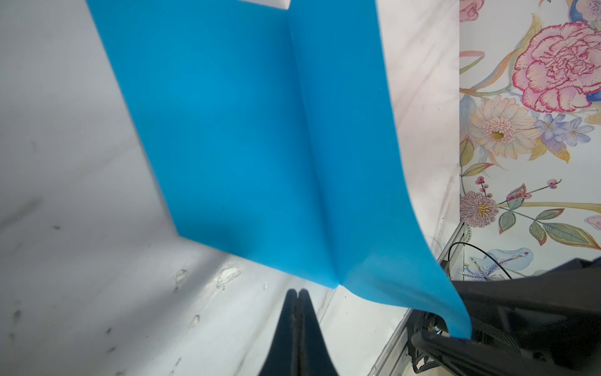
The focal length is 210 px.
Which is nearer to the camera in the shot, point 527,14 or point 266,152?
point 266,152

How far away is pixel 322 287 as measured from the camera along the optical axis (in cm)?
16.9

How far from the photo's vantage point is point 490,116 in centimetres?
49.8

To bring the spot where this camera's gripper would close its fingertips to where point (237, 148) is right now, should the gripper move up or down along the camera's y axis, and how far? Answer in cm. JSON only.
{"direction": "up", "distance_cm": 6.8}

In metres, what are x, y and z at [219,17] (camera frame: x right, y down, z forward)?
(-0.037, -0.073, 0.099)

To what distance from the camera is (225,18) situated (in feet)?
0.33

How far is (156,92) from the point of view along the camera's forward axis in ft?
0.28

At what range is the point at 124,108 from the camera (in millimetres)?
79

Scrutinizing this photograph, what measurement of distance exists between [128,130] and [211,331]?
9.7cm

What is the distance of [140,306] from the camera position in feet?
0.28

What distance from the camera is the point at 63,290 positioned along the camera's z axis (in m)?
0.07

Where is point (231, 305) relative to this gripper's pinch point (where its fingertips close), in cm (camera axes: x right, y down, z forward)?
(-3.6, 1.2, 2.1)

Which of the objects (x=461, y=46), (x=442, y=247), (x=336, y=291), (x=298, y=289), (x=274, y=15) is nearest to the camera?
(x=274, y=15)

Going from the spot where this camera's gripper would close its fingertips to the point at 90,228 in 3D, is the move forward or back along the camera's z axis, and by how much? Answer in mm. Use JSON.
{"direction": "back", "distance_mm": 19}

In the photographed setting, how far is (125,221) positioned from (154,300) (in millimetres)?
35

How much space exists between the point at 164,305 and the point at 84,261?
0.04m

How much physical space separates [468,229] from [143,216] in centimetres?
73.2

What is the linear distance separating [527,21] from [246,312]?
70.3 centimetres

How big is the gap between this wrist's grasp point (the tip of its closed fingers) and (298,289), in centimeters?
6.0

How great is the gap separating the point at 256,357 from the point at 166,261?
8.2 centimetres

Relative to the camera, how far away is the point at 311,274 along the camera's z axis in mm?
157

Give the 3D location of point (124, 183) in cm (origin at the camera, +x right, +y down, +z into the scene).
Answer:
(-6.7, 0.0, 8.1)

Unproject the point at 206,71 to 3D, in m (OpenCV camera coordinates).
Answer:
(-0.042, -0.048, 0.096)

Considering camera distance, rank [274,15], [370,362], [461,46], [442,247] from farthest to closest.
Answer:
[461,46] > [442,247] > [370,362] > [274,15]

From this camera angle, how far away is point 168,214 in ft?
0.30

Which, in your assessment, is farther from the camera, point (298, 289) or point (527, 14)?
point (527, 14)

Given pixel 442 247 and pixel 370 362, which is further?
pixel 442 247
